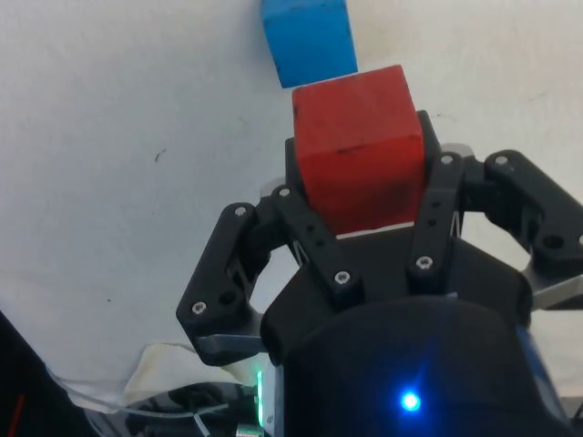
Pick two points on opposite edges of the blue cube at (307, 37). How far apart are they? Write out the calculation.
True span: about 4.9 cm
Edge pixels: (268, 45), (350, 30)
Span in the image = sqrt((350 - 268)^2 + (45 - 30)^2) = 83 px
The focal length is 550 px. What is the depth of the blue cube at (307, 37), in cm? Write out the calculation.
Distance from the camera = focal length * true span / span in the image = 550 * 4.9 / 83 = 32.5 cm
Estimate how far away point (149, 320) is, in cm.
61.9
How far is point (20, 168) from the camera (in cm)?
46.3
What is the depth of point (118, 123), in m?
0.432
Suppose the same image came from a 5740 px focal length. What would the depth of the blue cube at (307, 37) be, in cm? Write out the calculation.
Distance from the camera = focal length * true span / span in the image = 5740 * 4.9 / 83 = 338.9 cm
